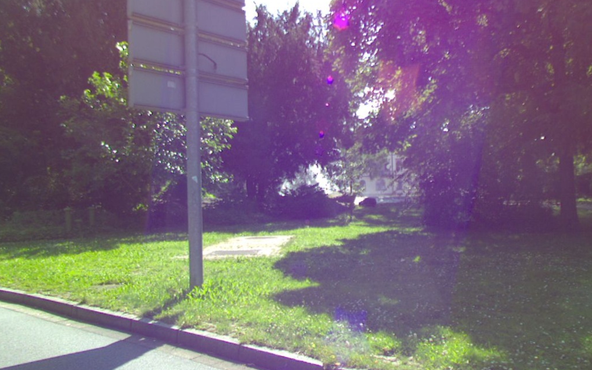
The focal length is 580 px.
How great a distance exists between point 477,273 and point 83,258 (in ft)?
26.4

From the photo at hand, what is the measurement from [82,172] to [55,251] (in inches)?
180

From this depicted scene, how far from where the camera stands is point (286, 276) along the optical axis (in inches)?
354

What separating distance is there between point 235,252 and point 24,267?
13.4 ft

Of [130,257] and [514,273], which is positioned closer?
[514,273]

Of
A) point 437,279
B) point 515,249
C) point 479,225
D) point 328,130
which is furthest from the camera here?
point 328,130

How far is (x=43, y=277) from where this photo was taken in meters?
9.85

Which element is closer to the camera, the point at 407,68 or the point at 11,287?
the point at 11,287

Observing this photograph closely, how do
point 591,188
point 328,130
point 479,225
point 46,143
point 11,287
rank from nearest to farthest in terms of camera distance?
point 11,287, point 479,225, point 46,143, point 328,130, point 591,188

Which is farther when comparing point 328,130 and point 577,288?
point 328,130

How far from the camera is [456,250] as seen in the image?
37.5 feet

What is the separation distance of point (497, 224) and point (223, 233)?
28.2 feet

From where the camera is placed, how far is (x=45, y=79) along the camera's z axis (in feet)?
75.2

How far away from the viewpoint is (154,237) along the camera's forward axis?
1710 centimetres

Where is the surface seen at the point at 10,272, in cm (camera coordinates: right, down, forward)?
(-535, 159, 1093)

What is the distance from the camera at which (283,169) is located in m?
27.1

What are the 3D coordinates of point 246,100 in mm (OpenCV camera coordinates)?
(-784, -1303, 9178)

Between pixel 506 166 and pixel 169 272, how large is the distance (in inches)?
493

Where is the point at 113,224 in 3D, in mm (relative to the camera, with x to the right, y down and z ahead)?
(-6537, 1375, 20856)

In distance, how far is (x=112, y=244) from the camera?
14.7 m

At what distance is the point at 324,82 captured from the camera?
27.7 metres

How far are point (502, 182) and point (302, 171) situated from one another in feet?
36.4

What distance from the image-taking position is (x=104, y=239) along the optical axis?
682 inches
